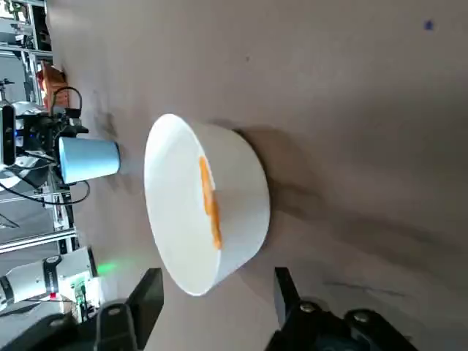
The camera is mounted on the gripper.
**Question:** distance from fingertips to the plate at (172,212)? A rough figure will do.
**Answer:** 9 centimeters

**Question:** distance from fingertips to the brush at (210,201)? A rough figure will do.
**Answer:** 5 centimeters

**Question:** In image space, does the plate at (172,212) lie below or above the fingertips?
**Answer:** above

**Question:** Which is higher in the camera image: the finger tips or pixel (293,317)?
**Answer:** the finger tips

